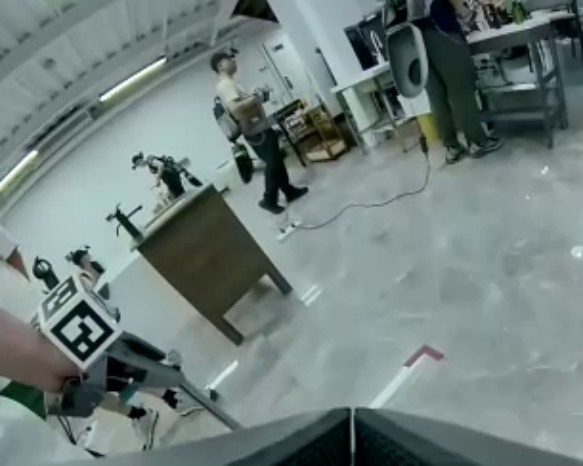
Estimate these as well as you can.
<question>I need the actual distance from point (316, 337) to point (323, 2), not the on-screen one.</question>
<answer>~3.20 m</answer>
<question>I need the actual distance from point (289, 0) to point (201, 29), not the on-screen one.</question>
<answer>~1.92 m</answer>
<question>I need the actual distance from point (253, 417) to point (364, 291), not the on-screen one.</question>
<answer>~0.75 m</answer>
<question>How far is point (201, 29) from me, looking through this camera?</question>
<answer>Approximately 4.23 m.</answer>
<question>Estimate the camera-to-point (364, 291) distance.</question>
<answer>It's about 1.31 m away.</answer>
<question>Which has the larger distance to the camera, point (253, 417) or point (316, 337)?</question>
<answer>My answer is point (316, 337).</answer>
